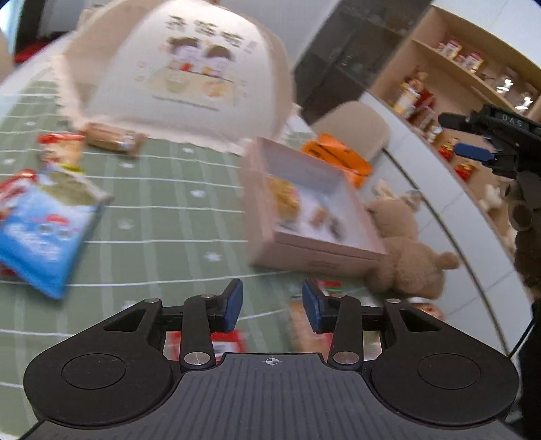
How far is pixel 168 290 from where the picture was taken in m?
0.23

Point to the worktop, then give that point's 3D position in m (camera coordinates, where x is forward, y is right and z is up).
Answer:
[162,203], at (0.295, -0.136, 0.025)

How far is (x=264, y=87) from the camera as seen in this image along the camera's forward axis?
1.437 ft

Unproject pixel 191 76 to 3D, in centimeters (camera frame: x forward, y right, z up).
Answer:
(36.6, -13.7, 25.1)

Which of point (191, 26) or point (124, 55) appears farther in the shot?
point (191, 26)

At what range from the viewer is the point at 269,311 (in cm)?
27.5

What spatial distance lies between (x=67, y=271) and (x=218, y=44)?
0.42 meters

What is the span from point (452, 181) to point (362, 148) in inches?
19.60

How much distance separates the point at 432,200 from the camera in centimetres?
99.5

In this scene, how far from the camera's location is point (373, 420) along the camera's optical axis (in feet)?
0.12

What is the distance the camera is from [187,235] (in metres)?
0.29

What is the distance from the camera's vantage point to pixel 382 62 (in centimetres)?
120.8

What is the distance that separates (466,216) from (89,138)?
1.25 m

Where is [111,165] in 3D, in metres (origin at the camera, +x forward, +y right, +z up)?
(0.287, -0.216, 0.078)

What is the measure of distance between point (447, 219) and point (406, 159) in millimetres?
367

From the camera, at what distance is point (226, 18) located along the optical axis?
14.64 inches

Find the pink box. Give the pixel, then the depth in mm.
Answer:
(318, 243), 292 mm

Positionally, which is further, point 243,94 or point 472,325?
point 472,325

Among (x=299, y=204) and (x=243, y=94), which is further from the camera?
(x=243, y=94)
